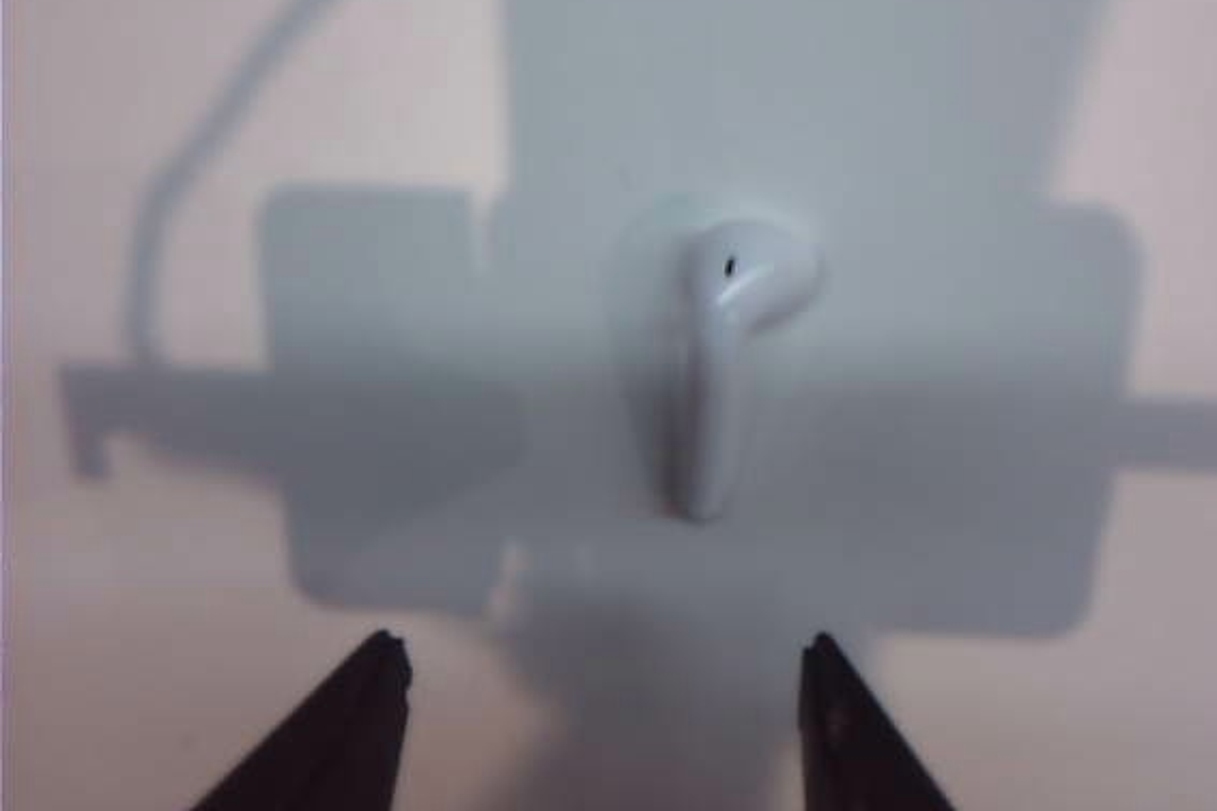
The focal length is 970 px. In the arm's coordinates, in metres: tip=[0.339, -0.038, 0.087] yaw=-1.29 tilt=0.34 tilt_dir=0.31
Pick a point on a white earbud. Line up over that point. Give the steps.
White earbud: at (753, 272)
Going straight down, the gripper lands at: (648, 474)
Gap right in the picture ≈ 0.015 m
Gap up in the picture ≈ 0.031 m
Picture right, in the arm's axes = (cos(yaw), sin(yaw)) = (cos(-1.29), sin(-1.29)) = (0.277, -0.961)
Picture up, in the arm's axes = (-sin(yaw), cos(yaw)) = (0.961, 0.277)
Move = gap right × picture right + gap up × picture up = 0.015 × (0.277, -0.961) + 0.031 × (0.961, 0.277) = (0.034, -0.006) m
Target = tip + move = (0.339, -0.038) + (0.034, -0.006) = (0.373, -0.044) m
Length of the move = √(0.034² + (-0.006)²) = 0.035 m
Already lined up (within 0.02 m)? 0.035 ≥ 0.02, so no
